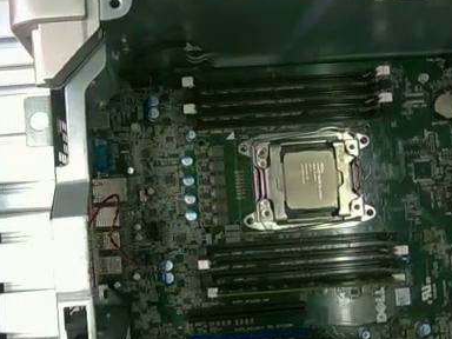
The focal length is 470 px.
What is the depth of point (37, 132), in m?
0.223
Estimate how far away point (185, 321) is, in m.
0.355
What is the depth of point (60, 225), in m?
0.205
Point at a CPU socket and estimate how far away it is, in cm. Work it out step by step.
Location: (306, 172)
Edges: (255, 183), (360, 175)
Size in pixels = √((360 − 255)² + (183 − 175)²) = 105 px
True size ≈ 8.2 cm
Distance = focal length × true size ÷ size in pixels = 470 × 8.2 ÷ 105 = 36.7 cm
